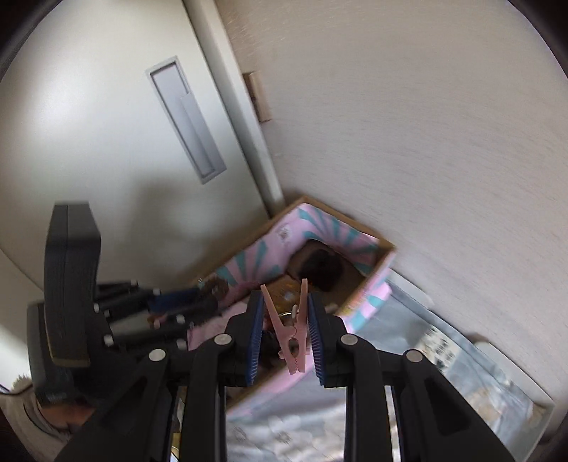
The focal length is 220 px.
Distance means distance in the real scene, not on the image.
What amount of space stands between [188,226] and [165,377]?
346mm

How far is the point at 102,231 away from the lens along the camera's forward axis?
0.239 metres

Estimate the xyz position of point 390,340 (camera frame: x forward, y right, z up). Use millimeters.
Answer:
(258, 153, -145)

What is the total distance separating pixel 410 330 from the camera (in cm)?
25.4

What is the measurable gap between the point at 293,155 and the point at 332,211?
95 mm

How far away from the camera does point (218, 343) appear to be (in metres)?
0.070

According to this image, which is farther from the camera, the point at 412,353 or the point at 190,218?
the point at 190,218

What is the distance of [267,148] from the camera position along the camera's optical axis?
307mm

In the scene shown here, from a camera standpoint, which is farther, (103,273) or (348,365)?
(103,273)

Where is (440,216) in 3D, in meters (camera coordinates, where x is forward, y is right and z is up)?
(0.177, 0.159, 0.022)

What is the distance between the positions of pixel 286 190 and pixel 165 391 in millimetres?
332

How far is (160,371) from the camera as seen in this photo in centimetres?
5.4

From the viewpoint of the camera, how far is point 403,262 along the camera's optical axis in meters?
0.259

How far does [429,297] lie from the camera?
25.3 centimetres

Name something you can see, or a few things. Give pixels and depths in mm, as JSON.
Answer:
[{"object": "pink clothespin", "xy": [290, 329], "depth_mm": 103}]

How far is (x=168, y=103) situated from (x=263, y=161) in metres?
0.182

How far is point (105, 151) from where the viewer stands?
0.210 meters
